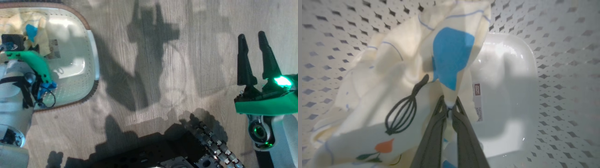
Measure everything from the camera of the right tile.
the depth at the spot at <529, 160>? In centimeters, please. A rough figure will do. 20 centimeters
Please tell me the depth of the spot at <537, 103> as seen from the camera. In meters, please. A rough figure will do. 0.19 meters
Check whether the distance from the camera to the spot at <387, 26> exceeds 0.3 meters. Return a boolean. false
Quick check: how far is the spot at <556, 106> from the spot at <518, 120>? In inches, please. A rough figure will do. 3 inches
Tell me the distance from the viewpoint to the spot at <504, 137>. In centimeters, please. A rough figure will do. 19 centimeters
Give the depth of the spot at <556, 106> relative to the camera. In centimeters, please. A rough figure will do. 20 centimeters
